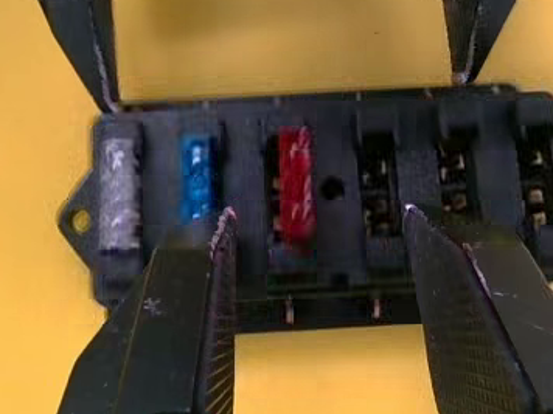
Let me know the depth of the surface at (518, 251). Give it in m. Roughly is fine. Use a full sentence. The surface at (518, 251) has a depth from the camera of 0.08 metres.
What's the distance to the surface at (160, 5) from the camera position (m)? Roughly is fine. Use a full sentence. Looking through the camera, the surface at (160, 5) is about 0.15 metres away.
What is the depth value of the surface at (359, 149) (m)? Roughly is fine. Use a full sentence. Along the camera's viewing axis, the surface at (359, 149) is 0.12 metres out.
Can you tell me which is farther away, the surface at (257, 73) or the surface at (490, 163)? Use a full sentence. Of the surface at (257, 73) and the surface at (490, 163), the one with the larger depth is the surface at (257, 73).
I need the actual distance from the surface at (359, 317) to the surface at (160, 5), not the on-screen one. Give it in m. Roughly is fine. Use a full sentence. A string stretched from the surface at (359, 317) to the surface at (160, 5) would measure 0.09 metres.
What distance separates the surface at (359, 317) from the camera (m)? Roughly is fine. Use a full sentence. The distance between the lens and the surface at (359, 317) is 0.13 metres.
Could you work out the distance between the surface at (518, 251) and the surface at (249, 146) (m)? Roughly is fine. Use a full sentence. The distance of the surface at (518, 251) from the surface at (249, 146) is about 0.06 metres.
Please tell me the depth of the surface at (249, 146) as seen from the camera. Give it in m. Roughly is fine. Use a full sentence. The surface at (249, 146) is at a depth of 0.12 metres.
